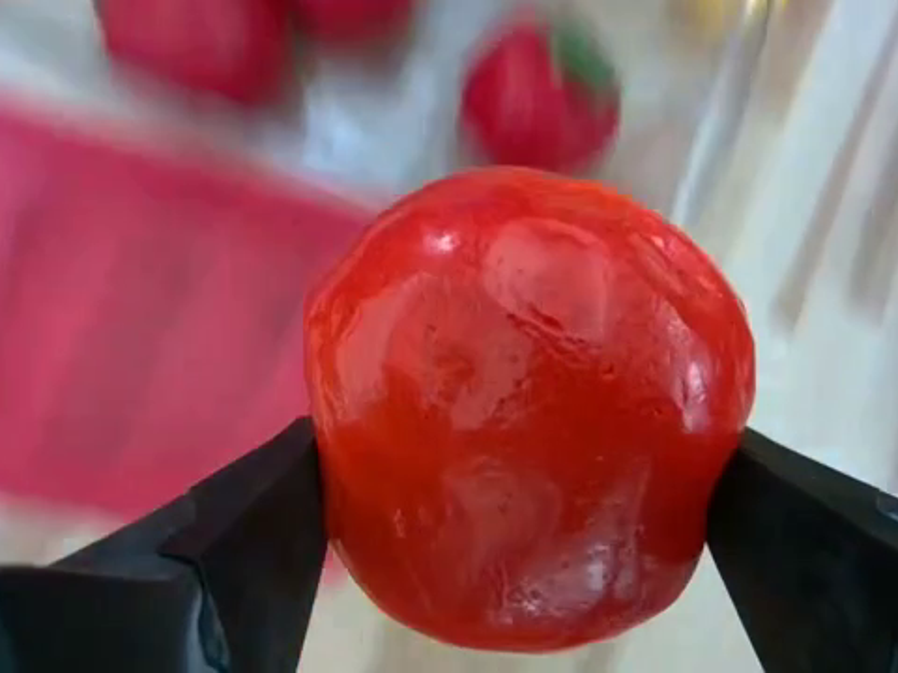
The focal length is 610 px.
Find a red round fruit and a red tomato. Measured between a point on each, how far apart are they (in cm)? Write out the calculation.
Red round fruit: at (210, 45), depth ≈ 20.8 cm
Red tomato: at (534, 376), depth ≈ 7.8 cm
Gap across the image ≈ 14.4 cm
Depth gap = 20.8 - 7.8 = 13.0 cm
Straight-line distance = √(gap across the image² + depth gap²) = √(14.4² + 13.0²) = 19.4 cm
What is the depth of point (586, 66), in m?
0.228
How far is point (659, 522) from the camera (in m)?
0.086
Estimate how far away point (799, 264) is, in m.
0.305
